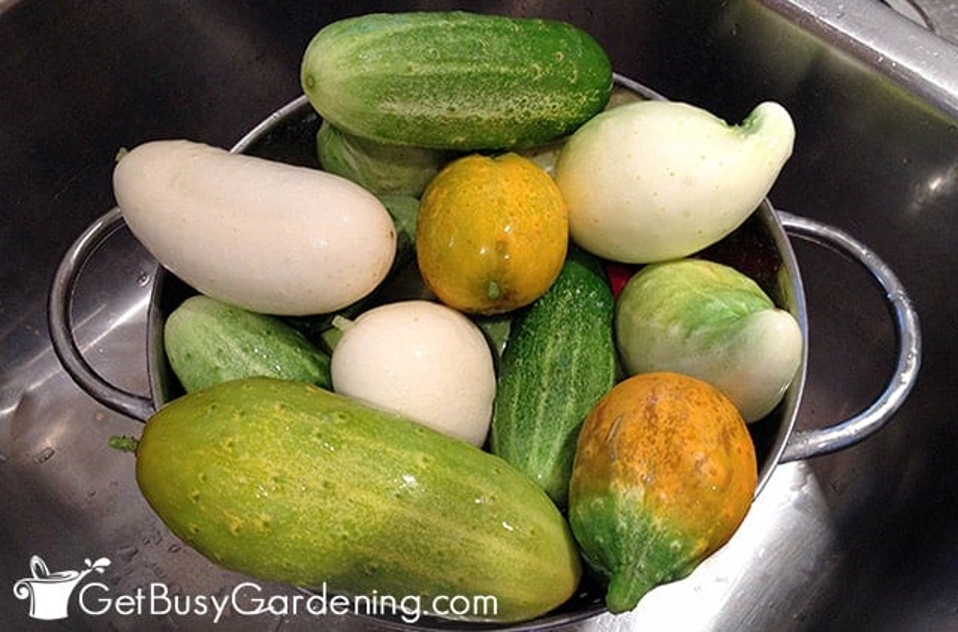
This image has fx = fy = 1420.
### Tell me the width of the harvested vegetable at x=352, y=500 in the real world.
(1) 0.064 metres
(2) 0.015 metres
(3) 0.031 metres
(1) 0.064 metres

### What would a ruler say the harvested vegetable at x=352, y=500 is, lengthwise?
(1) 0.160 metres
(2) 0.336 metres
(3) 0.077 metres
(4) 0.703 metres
(1) 0.160 metres

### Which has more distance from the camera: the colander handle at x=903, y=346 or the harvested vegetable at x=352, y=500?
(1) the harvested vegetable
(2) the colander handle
(2) the colander handle

